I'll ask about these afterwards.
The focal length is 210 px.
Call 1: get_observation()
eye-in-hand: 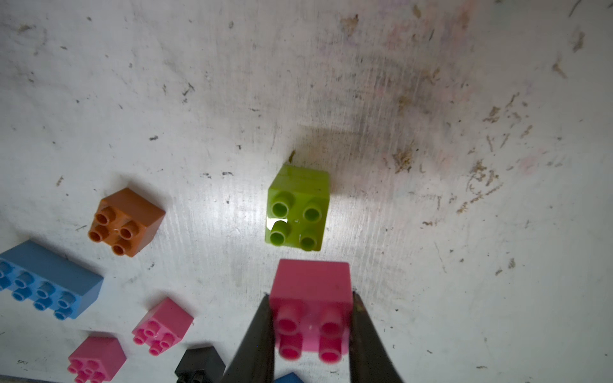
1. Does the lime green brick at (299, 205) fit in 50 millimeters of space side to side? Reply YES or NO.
YES
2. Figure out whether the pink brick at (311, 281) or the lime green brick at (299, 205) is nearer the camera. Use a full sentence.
Depth-wise, of the lime green brick at (299, 205) and the pink brick at (311, 281), the nearer is the pink brick.
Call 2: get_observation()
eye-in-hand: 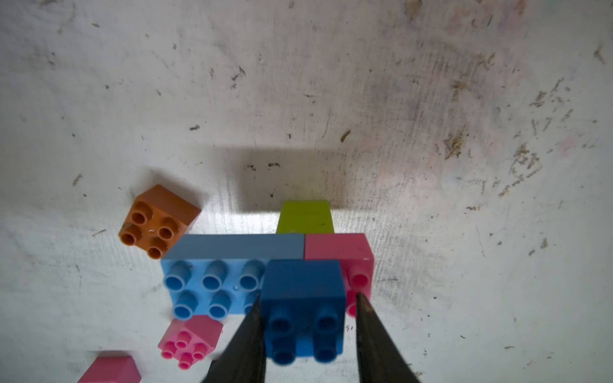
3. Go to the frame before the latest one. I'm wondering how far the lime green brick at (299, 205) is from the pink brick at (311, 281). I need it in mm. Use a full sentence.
The direct distance between the pink brick at (311, 281) and the lime green brick at (299, 205) works out to 36 millimeters.
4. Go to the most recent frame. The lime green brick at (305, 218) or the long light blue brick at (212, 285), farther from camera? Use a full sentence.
Of the lime green brick at (305, 218) and the long light blue brick at (212, 285), the one farther from the camera is the lime green brick.
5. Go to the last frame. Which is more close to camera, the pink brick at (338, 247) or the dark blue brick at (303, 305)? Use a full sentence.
Of the pink brick at (338, 247) and the dark blue brick at (303, 305), nearest the camera position is the dark blue brick.
